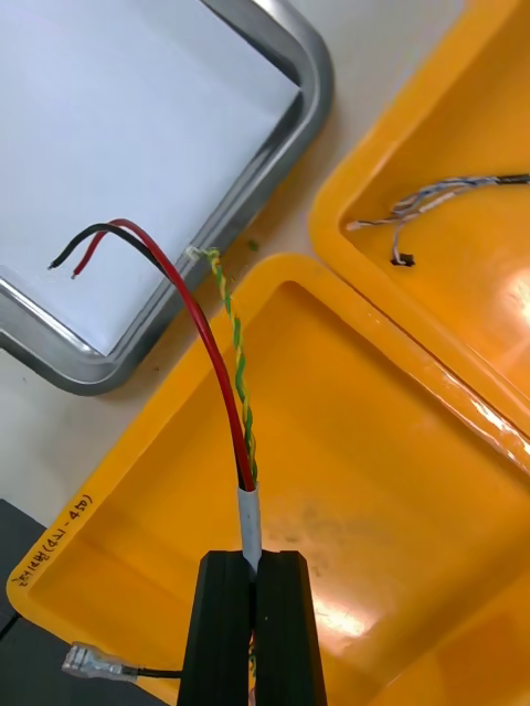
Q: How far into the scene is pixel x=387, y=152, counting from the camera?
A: 206 millimeters
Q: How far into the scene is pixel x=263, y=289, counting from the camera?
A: 226 millimeters
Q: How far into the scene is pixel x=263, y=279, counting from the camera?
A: 224 millimeters
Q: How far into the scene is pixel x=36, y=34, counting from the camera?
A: 253 millimeters
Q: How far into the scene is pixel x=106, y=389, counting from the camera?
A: 285 millimeters
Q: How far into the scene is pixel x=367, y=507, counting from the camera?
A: 335 millimeters
